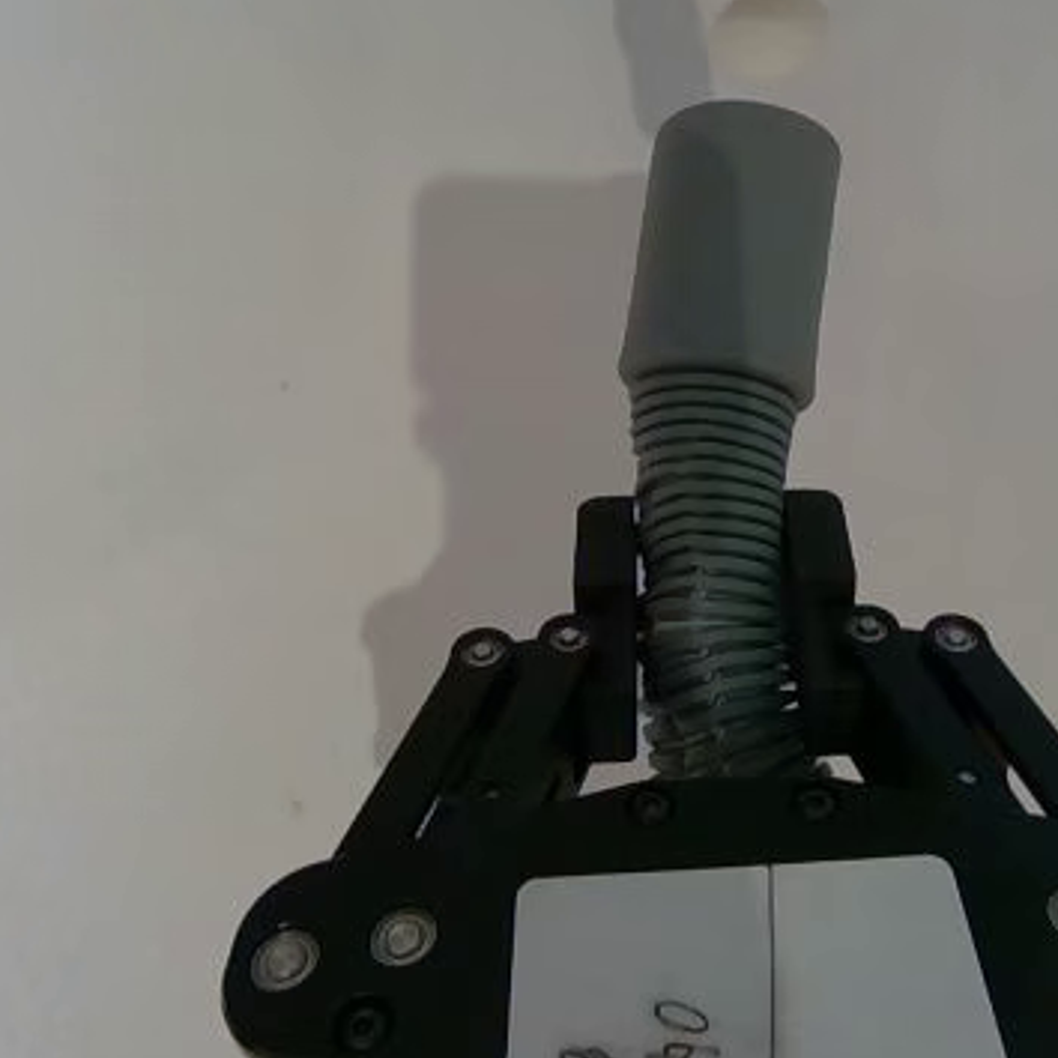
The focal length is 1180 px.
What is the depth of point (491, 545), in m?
0.23
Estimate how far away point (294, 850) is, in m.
0.19
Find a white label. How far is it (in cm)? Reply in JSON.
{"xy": [766, 993], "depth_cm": 9.7}
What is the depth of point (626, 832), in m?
0.11
